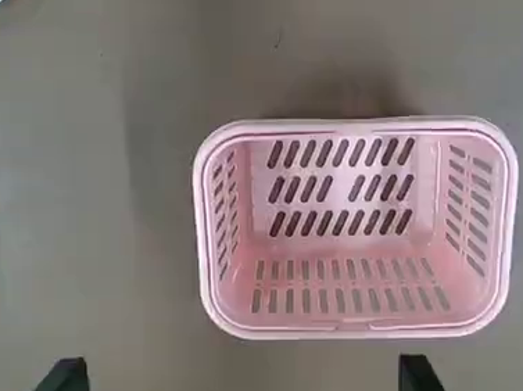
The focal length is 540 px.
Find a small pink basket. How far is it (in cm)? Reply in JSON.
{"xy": [341, 228], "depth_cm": 62.2}
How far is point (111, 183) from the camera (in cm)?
61.9
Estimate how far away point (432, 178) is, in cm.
60.4
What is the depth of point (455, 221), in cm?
56.5
